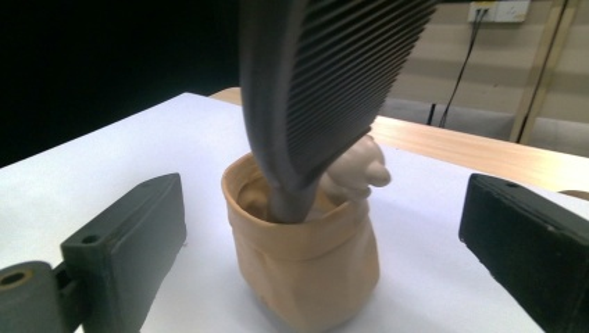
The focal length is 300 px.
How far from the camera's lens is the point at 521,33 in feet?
3.367

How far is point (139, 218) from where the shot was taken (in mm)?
70

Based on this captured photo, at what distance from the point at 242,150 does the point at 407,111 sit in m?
1.527

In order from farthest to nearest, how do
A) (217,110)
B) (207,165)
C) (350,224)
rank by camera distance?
(217,110)
(207,165)
(350,224)

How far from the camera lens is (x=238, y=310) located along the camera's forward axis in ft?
0.589

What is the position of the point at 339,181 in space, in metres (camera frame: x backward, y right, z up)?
(-0.133, 0.020, -0.007)

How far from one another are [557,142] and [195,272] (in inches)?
55.70

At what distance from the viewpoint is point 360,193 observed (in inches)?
5.23

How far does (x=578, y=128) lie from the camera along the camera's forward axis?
3.508 ft

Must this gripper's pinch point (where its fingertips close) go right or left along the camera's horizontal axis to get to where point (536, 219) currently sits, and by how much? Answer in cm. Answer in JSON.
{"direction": "right", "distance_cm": 4.7}

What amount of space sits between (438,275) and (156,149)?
0.330 m

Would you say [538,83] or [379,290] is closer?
[379,290]

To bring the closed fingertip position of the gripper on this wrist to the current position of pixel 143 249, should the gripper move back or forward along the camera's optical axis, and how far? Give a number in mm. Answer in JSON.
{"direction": "back", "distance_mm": 41}

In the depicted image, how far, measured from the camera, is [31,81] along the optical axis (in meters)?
0.730

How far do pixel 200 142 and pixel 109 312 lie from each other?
1.070 feet

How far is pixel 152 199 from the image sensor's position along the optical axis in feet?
0.254

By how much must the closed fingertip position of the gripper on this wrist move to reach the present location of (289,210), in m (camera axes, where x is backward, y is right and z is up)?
(-0.005, -0.011, -0.011)

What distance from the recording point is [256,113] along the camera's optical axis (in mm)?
60

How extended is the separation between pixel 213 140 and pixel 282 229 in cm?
26.8

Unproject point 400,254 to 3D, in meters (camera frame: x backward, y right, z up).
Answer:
(-0.198, 0.070, -0.059)

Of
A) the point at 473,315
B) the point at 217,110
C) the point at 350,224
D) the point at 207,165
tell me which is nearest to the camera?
the point at 350,224

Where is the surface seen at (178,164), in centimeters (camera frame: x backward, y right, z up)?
(-33.3, -12.8, 0.2)

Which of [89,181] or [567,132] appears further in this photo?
[567,132]

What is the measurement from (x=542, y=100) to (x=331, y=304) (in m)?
1.324

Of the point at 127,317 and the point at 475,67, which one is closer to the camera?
the point at 127,317

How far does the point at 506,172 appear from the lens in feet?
0.922

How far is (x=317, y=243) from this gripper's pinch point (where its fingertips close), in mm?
31
